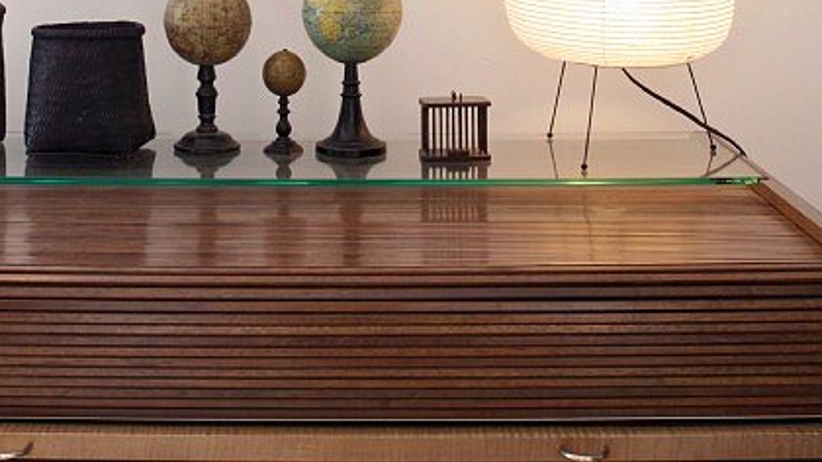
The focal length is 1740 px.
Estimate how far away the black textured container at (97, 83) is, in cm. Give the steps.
Endpoints: (89, 21), (89, 163)
True size ~ 16.9 cm
Size in pixels = 163 - 21 = 142 px
Distance from the camera = focal length * true size / size in pixels = 1740 * 16.9 / 142 = 207.1 cm
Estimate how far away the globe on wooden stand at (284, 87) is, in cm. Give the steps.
Endpoints: (283, 48), (283, 163)
True size ~ 14.1 cm
Size in pixels = 163 - 48 = 115 px
Distance from the camera = focal length * true size / size in pixels = 1740 * 14.1 / 115 = 213.3 cm
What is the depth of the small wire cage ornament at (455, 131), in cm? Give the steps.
Endpoints: (455, 94), (454, 168)
True size ~ 8.8 cm
Size in pixels = sqrt((455 - 454)**2 + (168 - 94)**2) = 74 px
Distance from the camera = focal length * true size / size in pixels = 1740 * 8.8 / 74 = 206.9 cm
